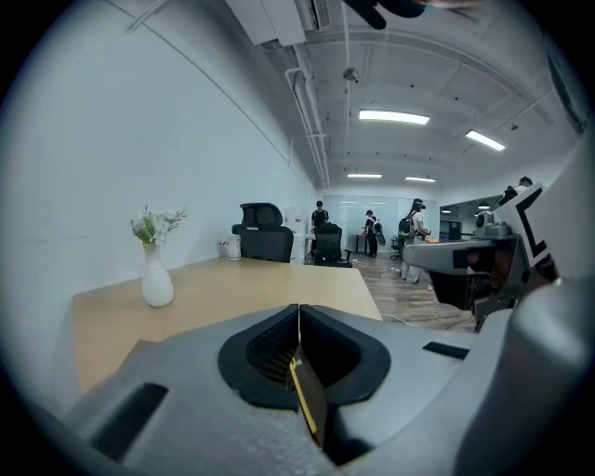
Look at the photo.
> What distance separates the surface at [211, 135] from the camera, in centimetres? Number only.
78.9
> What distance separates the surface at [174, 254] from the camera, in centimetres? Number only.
63.7
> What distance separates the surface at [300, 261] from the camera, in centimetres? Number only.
236.3
